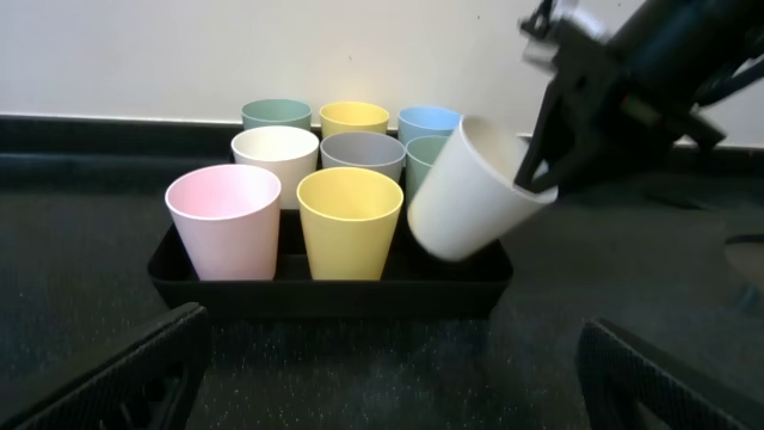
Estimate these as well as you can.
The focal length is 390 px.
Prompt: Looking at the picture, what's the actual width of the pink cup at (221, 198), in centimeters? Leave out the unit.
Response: 6.5

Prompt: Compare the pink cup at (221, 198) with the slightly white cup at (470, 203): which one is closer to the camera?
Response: slightly white cup

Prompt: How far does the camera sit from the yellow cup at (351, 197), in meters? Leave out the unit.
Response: 0.305

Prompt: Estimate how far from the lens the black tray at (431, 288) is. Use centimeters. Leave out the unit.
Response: 27.1

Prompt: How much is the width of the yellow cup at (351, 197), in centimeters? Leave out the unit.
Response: 6.3

